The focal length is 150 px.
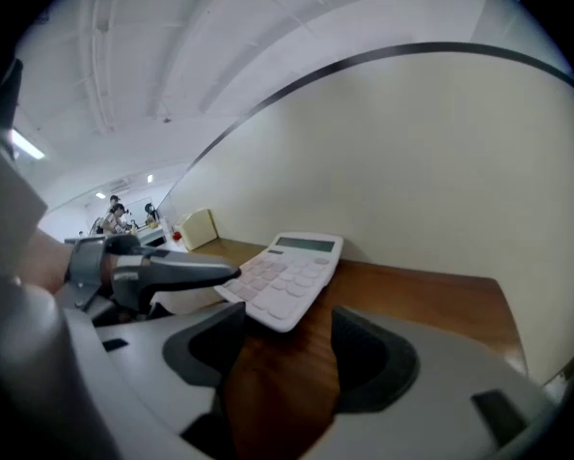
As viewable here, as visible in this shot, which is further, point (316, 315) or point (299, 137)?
point (299, 137)

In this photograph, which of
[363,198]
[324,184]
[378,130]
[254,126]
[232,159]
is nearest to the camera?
[378,130]

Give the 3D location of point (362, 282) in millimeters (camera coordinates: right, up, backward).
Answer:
(92, -64, -161)

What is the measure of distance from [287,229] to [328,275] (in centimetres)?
12.6

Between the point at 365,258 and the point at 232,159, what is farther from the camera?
the point at 232,159

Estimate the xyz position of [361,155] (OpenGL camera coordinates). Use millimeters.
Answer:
(84, 85, -145)

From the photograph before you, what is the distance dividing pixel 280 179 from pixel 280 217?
68mm

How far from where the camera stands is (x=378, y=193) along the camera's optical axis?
0.492ft

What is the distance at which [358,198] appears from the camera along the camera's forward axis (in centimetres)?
16.7

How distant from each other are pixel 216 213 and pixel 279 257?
29.9cm

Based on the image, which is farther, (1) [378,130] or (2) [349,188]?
(2) [349,188]

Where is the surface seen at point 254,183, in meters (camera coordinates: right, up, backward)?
(-0.062, 0.089, -0.265)

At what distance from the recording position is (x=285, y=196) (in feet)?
0.77

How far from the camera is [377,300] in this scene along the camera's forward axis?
132mm

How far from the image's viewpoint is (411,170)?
0.391 ft

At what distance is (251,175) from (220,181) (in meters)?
0.12

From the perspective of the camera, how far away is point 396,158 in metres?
0.12

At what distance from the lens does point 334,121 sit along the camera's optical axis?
0.477 feet

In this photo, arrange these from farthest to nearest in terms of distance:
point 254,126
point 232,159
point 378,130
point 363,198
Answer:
point 232,159
point 254,126
point 363,198
point 378,130

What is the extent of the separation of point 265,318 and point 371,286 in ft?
0.41

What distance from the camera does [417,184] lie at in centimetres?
12.0

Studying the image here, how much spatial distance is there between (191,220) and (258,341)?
39.5 centimetres

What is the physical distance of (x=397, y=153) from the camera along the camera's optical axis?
121 mm
